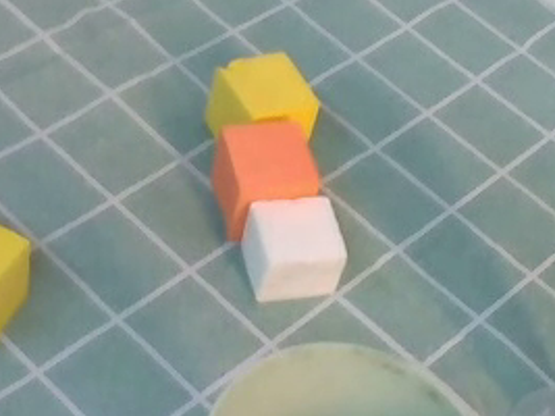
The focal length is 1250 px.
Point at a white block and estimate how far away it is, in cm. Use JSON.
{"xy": [292, 242], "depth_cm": 51.4}
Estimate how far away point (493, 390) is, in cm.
52.8
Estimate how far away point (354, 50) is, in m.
0.649
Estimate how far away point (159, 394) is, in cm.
48.4
